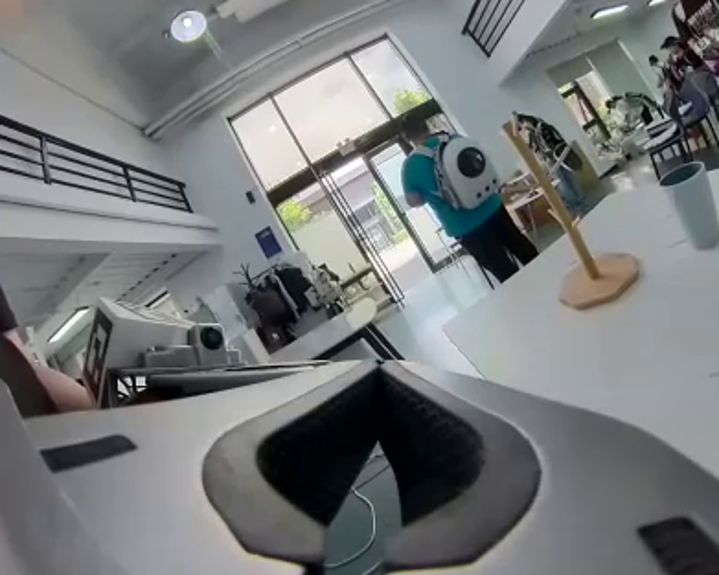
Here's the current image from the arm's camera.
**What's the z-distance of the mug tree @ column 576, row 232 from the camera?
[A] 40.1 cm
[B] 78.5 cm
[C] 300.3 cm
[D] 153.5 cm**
A

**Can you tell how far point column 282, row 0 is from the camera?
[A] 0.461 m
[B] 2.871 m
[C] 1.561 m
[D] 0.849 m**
B

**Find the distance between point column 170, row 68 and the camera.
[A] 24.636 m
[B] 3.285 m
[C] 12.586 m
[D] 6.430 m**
B

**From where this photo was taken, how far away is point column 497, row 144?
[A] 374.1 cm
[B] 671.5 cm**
A

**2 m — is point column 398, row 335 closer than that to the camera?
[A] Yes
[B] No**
B

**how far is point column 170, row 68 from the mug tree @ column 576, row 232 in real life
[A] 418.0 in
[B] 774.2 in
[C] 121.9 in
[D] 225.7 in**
D

